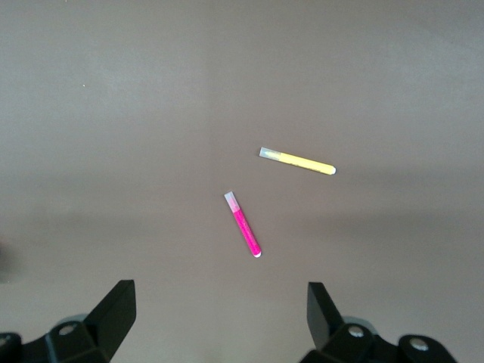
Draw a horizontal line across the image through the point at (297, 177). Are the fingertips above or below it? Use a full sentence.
The fingertips appear below the point at (297, 177) in the image.
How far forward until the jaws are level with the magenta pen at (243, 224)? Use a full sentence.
Looking down the gripper's axis, the fingertips are behind the magenta pen at (243, 224) by 36.3 cm.
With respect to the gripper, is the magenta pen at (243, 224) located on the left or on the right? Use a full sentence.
To bring the tool in line with the magenta pen at (243, 224), nudge it right.
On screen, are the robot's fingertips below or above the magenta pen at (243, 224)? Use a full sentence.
In the photo, the robot's fingertips are below the magenta pen at (243, 224).
